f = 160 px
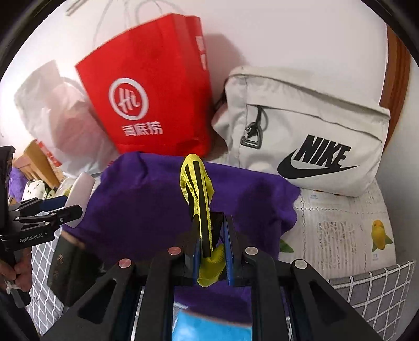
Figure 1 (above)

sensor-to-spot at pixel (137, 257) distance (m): 0.202
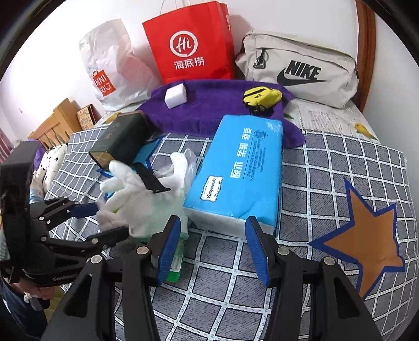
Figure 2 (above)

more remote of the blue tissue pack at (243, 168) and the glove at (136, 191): glove
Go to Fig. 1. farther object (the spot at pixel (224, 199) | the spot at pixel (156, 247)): spot at pixel (224, 199)
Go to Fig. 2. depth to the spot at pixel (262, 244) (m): 0.084
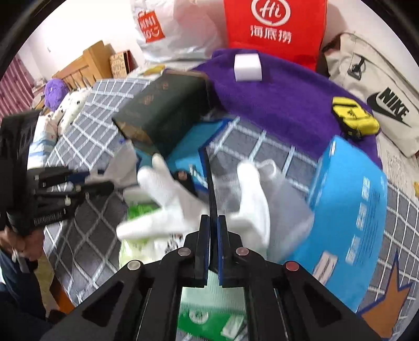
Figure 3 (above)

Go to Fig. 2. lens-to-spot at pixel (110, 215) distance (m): 0.161
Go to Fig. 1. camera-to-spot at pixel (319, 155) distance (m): 0.195
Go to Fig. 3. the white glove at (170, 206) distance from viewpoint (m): 0.123
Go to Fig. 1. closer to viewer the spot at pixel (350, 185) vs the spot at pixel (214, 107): spot at pixel (350, 185)
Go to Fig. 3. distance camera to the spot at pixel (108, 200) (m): 0.174
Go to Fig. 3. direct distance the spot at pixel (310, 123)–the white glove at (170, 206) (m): 0.225
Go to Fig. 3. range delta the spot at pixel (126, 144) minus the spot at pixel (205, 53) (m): -0.140
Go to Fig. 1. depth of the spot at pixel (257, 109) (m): 0.213
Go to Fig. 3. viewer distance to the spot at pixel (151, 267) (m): 0.069
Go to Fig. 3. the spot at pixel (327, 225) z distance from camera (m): 0.091
